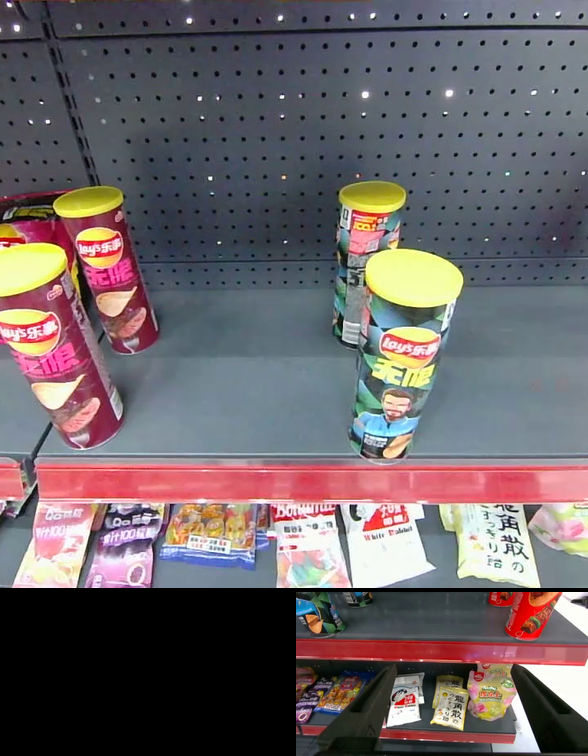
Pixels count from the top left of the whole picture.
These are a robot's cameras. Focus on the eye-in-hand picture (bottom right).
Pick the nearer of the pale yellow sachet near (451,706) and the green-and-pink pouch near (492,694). The green-and-pink pouch.
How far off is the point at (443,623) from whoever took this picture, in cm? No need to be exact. About 33 centimetres.
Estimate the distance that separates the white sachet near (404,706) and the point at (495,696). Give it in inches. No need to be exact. About 14 inches.
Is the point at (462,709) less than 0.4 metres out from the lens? No.
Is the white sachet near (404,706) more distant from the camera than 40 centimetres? Yes.
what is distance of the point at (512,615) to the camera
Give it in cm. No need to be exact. About 27 centimetres.
